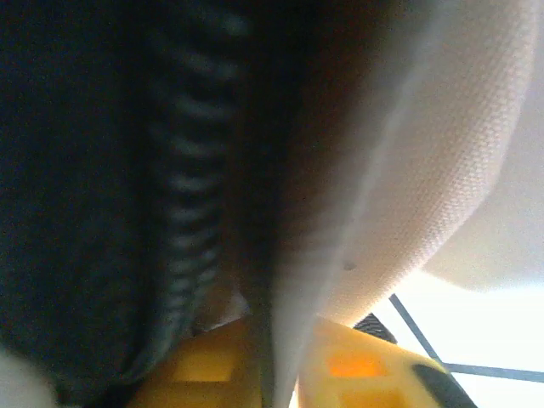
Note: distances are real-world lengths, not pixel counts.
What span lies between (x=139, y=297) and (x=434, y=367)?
5.6 cm

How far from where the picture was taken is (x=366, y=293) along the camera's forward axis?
0.084 m

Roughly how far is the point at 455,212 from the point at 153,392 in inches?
2.63

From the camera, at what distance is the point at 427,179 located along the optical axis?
0.066 metres

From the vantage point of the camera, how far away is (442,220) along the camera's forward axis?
71 mm

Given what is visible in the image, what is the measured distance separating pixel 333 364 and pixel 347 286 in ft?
0.067

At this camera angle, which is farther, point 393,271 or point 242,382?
point 393,271

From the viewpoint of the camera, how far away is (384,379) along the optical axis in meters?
0.059

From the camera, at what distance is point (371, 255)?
0.252 feet

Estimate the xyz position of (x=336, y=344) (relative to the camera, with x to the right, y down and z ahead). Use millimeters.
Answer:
(14, 29, 72)

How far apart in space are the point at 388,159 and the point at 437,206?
0.016 metres

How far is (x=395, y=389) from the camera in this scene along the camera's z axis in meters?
0.057

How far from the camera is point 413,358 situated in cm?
6.6

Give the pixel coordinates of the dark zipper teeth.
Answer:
[183, 195]

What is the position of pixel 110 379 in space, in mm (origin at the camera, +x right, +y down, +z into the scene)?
(-29, 32, 61)

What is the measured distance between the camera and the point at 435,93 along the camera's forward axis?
0.188ft
